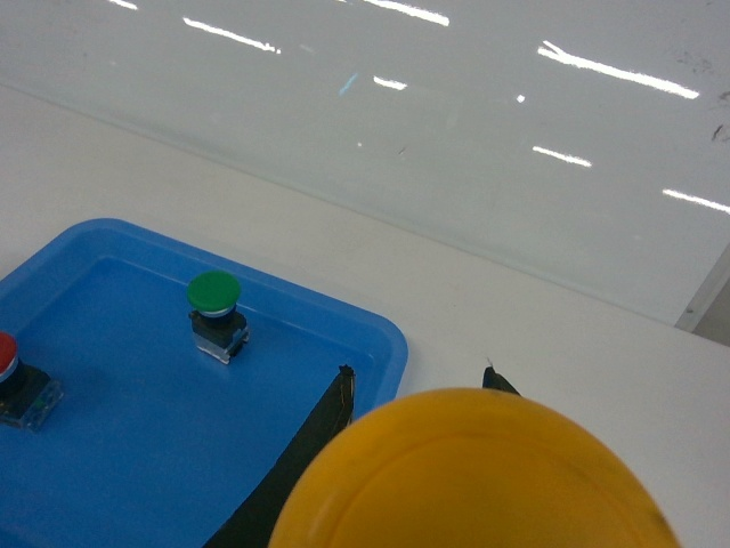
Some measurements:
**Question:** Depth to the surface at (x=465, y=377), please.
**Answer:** 403 mm

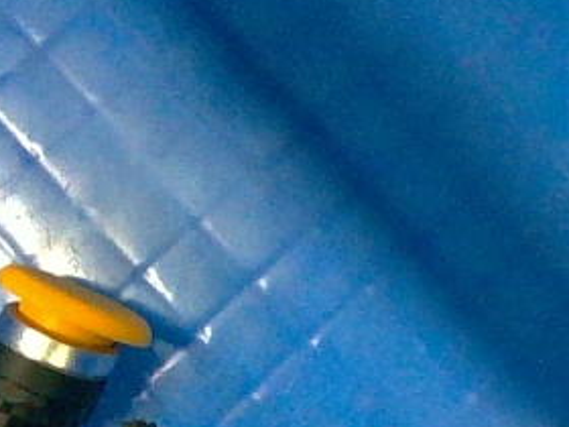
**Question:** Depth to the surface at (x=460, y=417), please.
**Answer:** 215 mm

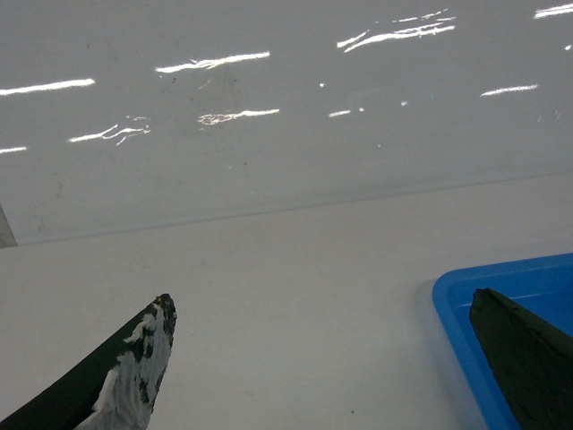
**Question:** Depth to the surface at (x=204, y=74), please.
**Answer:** 454 mm

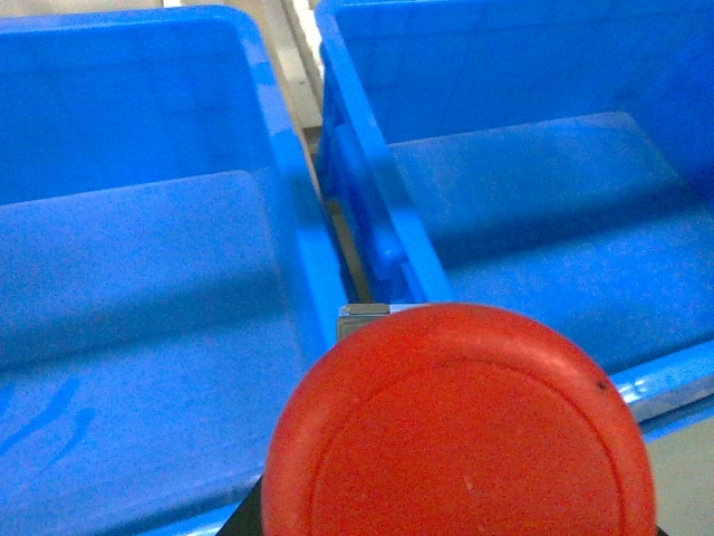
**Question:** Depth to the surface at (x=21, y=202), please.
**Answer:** 384 mm

